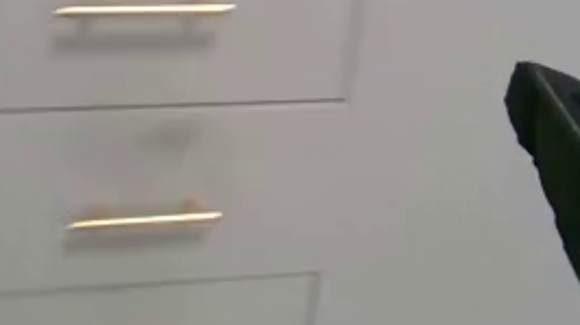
Operator: What's the depth to the surface at x=116, y=11? Roughly is fine.
Robot: approximately 22 inches
Operator: What distance separates the surface at x=400, y=160 from the camera? Roughly is fine.
Robot: approximately 29 inches
Operator: For this image, determine the depth of the drawer fronts @ x=142, y=11. Roughly is fine.
Robot: approximately 22 inches
Operator: Tell me how far it is between the surface at x=291, y=59 and the drawer fronts @ x=142, y=11. Roughly is fine.
Robot: approximately 6 inches
Operator: Between the surface at x=448, y=319 and the surface at x=373, y=129, what's closest to the camera?
Robot: the surface at x=373, y=129
Operator: Which one is more in the foreground, the surface at x=291, y=59 or the surface at x=201, y=275?
Robot: the surface at x=291, y=59
Operator: Estimate depth: the surface at x=216, y=53. Roughly is fine.
Robot: approximately 25 inches
